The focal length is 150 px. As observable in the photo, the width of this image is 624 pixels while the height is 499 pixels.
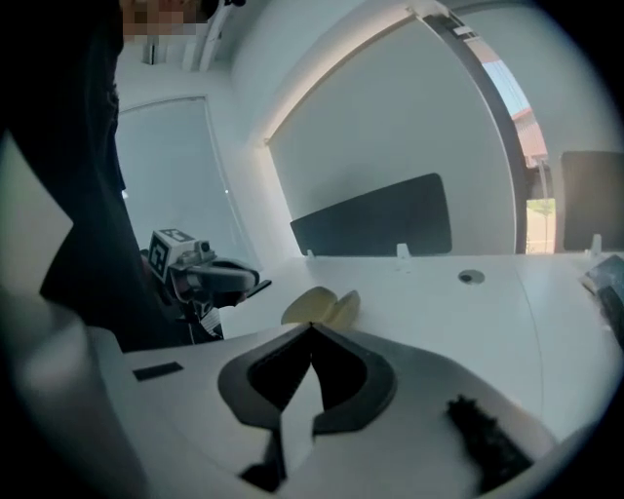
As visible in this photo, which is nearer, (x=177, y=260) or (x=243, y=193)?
(x=177, y=260)

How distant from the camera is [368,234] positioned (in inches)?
21.77

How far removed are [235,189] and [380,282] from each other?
3.608ft

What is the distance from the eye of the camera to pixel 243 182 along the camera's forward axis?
1.002 m

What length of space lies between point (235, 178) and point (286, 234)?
0.585m

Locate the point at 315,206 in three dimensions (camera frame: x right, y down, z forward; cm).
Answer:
(1.4, -27.9, 94.0)

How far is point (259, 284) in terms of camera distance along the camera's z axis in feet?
2.382

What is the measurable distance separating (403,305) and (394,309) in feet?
0.074

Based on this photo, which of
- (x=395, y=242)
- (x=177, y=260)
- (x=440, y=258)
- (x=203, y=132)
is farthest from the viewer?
(x=203, y=132)

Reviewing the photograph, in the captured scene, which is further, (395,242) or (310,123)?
(310,123)

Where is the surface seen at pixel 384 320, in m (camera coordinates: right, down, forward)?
(0.149, 0.150, 0.274)

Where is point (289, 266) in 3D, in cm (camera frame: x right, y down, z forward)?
(-15.1, 11.1, 90.7)

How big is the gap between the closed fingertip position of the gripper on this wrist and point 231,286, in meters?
0.131

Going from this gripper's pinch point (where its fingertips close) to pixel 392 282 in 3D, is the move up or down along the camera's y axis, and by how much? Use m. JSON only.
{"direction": "down", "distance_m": 0.041}

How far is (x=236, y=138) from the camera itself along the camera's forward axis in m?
0.952

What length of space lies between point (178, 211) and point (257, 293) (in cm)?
78.4

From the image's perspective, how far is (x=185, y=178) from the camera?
77.3 centimetres

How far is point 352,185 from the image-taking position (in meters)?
0.695

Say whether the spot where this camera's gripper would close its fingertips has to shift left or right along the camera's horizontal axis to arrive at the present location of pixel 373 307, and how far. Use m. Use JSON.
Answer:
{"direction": "right", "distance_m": 0.151}

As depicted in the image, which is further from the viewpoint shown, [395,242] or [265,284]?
[265,284]

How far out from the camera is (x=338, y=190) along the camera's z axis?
2.511 ft

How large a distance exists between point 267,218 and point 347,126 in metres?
0.820

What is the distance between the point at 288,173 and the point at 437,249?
1017mm

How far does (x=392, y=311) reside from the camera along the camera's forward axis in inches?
11.31

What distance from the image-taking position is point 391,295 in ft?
1.097

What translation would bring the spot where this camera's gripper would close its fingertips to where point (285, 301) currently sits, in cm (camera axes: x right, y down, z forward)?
(-9.2, 13.3, 39.0)

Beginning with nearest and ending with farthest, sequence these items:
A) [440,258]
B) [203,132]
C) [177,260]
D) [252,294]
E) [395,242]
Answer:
1. [177,260]
2. [440,258]
3. [395,242]
4. [252,294]
5. [203,132]
